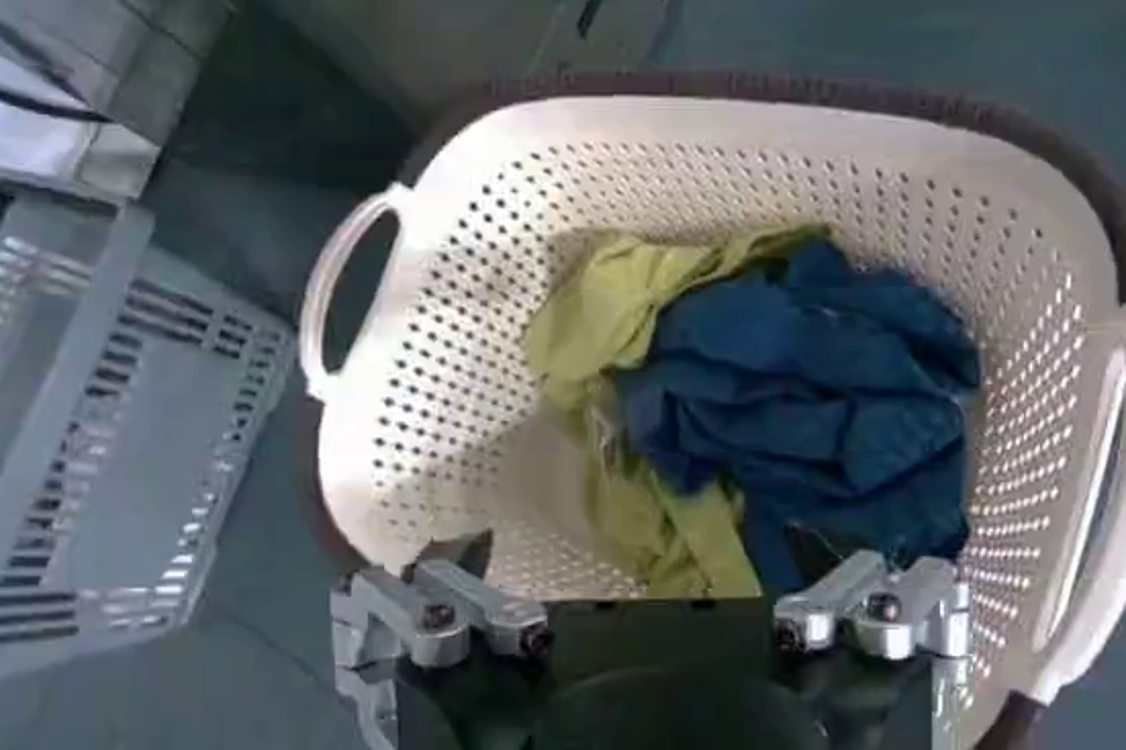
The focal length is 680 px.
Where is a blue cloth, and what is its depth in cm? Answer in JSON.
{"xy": [810, 368], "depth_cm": 45.3}
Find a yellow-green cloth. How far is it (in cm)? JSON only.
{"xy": [675, 538], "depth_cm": 48.2}
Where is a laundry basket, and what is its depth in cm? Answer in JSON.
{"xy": [955, 195], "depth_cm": 34.5}
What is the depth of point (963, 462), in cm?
41.7
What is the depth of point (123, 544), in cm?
56.1
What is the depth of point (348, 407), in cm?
42.3
